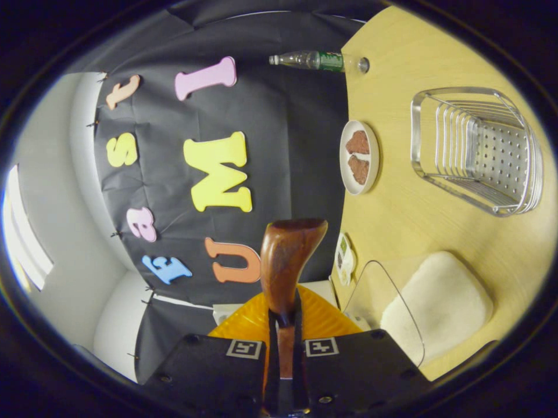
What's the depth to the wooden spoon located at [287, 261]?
About 8 cm.
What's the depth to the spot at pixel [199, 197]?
About 75 cm.
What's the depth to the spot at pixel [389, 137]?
About 30 cm.
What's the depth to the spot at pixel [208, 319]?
About 90 cm.
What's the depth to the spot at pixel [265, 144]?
About 63 cm.
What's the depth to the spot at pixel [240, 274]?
About 88 cm.
